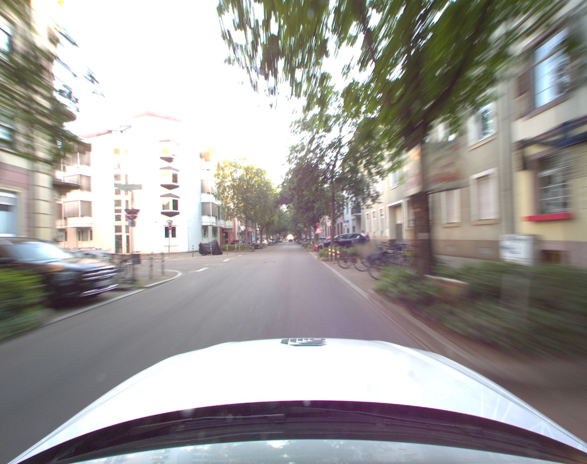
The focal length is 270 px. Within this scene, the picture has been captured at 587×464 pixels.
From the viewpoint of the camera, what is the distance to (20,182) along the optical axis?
38.7 feet

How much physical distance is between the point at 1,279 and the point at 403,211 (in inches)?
805

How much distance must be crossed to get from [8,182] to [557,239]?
20205 millimetres

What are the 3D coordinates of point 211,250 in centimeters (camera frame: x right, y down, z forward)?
(-783, 170, 2619)

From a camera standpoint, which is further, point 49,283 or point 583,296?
point 49,283

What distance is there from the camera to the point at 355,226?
35.4 metres

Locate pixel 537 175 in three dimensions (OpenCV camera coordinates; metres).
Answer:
(8.37, -1.91, 9.19)

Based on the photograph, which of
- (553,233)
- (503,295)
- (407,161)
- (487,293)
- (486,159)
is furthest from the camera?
(486,159)

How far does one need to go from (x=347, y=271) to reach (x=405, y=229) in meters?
10.5

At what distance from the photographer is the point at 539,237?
9.11 m

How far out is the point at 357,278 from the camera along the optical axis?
954cm

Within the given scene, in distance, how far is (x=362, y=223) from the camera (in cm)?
3229

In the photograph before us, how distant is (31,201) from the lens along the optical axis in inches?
480

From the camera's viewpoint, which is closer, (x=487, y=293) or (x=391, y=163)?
(x=487, y=293)

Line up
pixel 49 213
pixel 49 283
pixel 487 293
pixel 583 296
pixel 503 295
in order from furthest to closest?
1. pixel 49 213
2. pixel 49 283
3. pixel 487 293
4. pixel 503 295
5. pixel 583 296

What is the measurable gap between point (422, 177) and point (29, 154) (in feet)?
27.6

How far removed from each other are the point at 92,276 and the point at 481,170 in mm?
14653

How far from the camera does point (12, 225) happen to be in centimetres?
1160

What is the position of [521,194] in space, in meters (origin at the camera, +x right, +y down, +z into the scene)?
(8.34, -1.35, 9.82)

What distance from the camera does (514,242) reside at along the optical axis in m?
9.71

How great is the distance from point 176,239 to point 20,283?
25334 mm

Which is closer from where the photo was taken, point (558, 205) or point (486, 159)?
point (558, 205)

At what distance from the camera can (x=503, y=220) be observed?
35.2 ft
